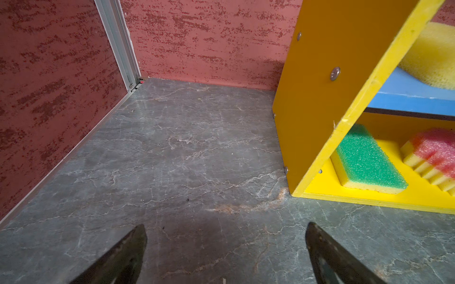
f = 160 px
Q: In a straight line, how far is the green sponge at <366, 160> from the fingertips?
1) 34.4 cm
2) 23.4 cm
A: 2
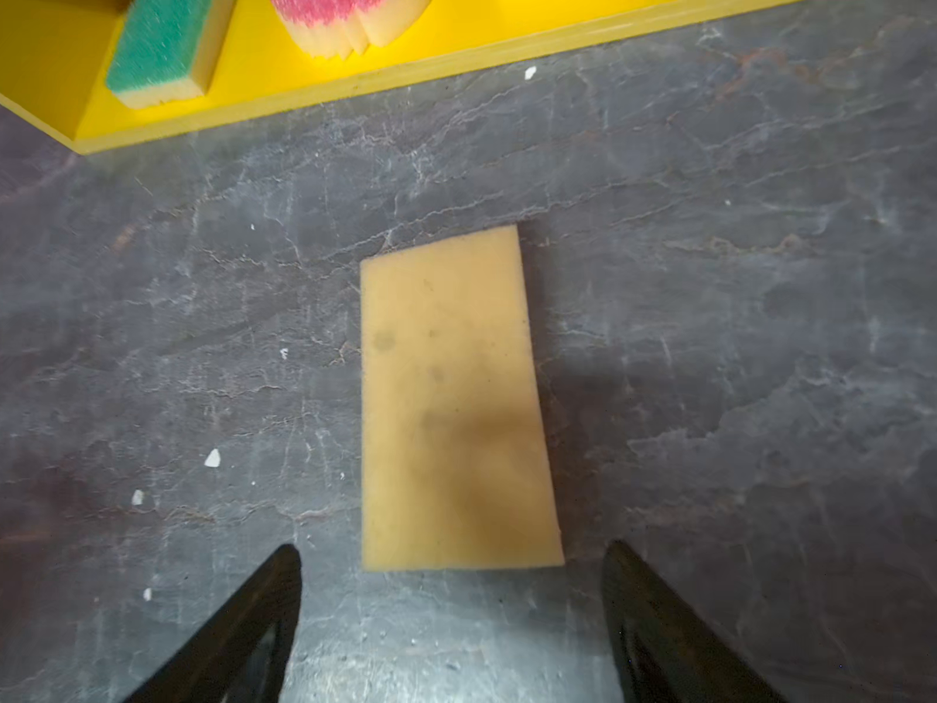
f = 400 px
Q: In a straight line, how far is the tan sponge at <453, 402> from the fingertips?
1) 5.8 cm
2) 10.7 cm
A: 1
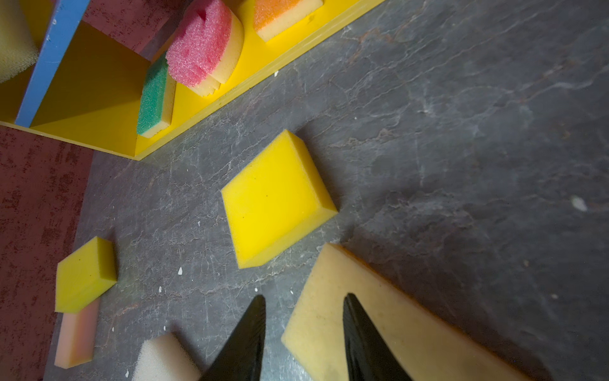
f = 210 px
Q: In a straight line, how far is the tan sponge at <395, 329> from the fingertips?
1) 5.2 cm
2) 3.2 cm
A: 1
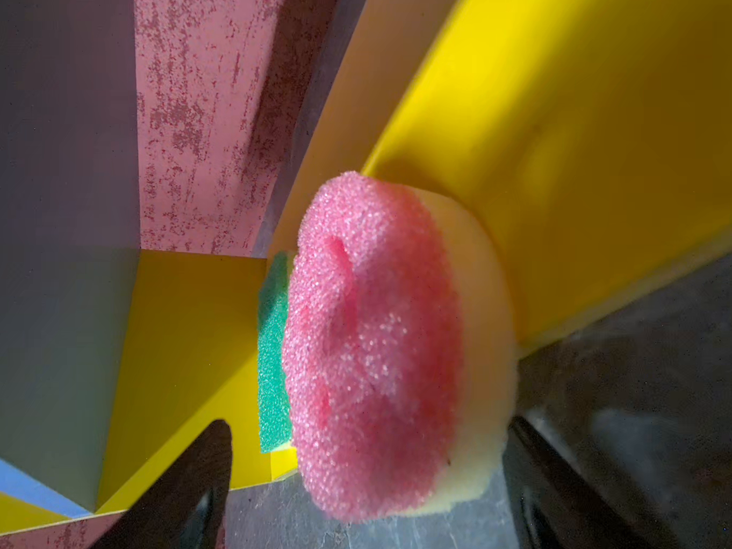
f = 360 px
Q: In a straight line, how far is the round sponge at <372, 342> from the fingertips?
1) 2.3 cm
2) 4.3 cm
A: 1
